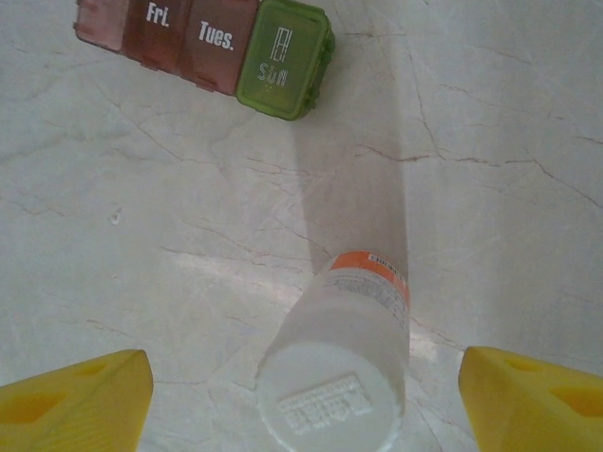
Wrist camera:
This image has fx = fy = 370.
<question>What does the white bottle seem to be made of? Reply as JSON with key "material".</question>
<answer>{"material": "plastic"}</answer>
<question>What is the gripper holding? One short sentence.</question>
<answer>The gripper isn't holding anything.</answer>
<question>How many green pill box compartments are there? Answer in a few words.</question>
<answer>One green compartment</answer>
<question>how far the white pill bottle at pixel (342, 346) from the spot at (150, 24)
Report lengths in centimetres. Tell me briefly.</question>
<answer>About 14.8 cm apart.</answer>
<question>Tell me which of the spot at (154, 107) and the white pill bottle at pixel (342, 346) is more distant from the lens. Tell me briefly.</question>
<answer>It would be the spot at (154, 107).</answer>
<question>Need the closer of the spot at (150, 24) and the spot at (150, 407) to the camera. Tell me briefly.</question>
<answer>Should be the spot at (150, 24).</answer>
